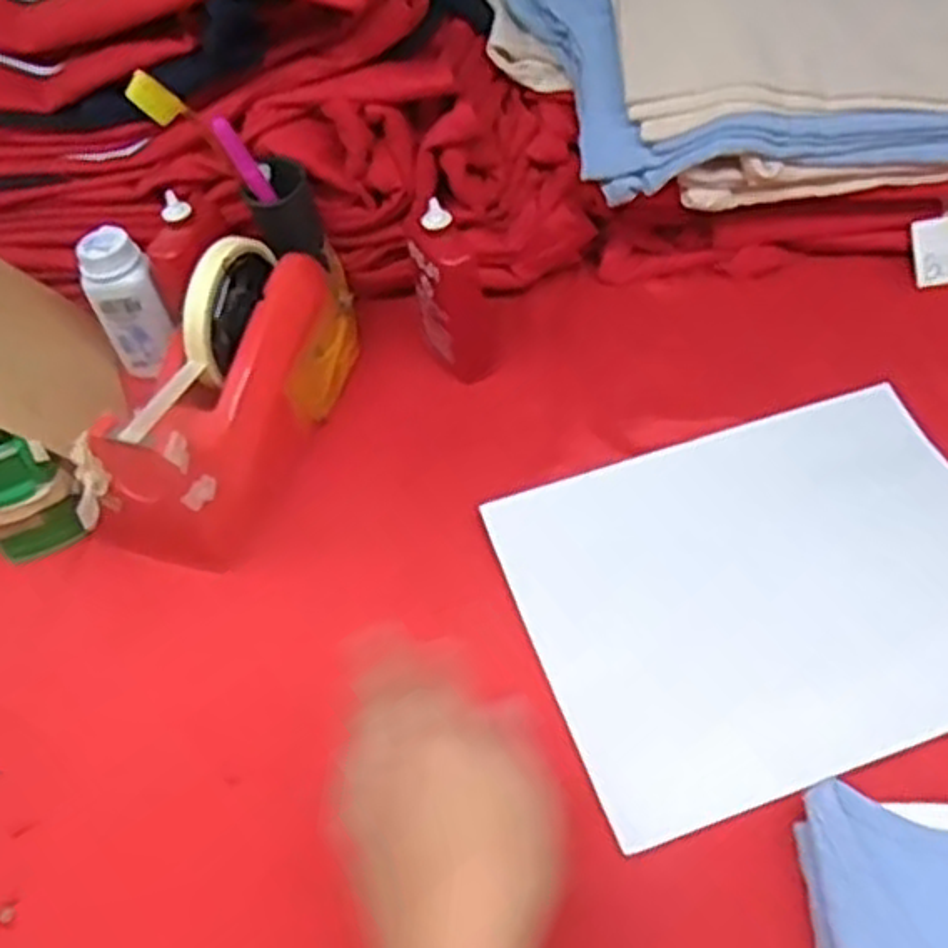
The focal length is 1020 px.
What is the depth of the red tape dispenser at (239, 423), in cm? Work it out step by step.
Opposite edges: (314, 259), (130, 547)
Physical size ≈ 20.2 cm
Size in pixels = √((314 − 130)² + (547 − 259)²) = 342 px
Depth = focal length × physical size ÷ size in pixels = 1020 × 20.2 ÷ 342 = 60.2 cm
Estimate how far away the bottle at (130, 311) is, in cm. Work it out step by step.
Opposite edges: (85, 234), (156, 377)
Physical size ≈ 10.0 cm
Size in pixels = √((156 − 85)² + (377 − 234)²) = 160 px
Depth = focal length × physical size ÷ size in pixels = 1020 × 10.0 ÷ 160 = 63.8 cm
